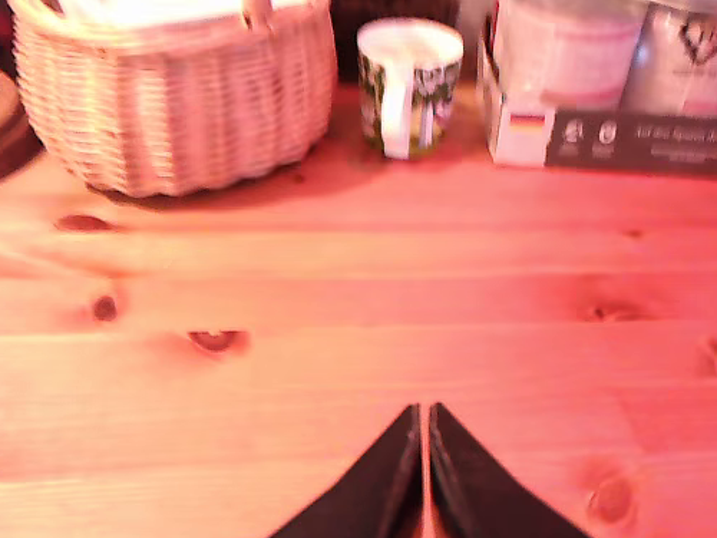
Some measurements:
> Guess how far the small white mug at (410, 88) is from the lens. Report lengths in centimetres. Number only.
48.0
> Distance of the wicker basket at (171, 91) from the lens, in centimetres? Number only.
41.6
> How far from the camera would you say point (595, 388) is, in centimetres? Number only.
34.8
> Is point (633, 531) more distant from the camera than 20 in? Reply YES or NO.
NO
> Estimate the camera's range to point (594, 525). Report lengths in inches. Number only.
11.3
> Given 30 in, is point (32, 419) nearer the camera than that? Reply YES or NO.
YES
